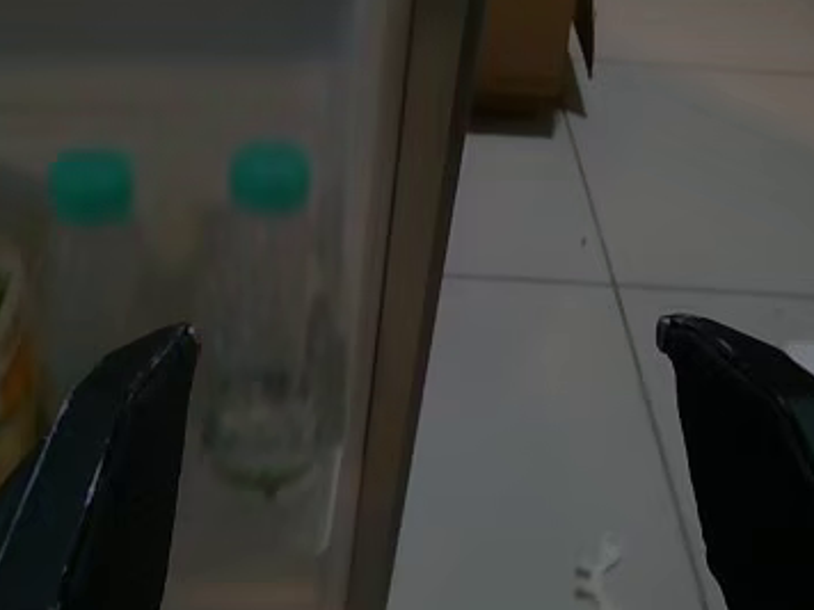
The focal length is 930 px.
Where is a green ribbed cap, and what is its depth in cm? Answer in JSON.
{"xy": [92, 193], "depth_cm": 31.5}
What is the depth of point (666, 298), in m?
1.021
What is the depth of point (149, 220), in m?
0.345
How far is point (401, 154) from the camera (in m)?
0.379
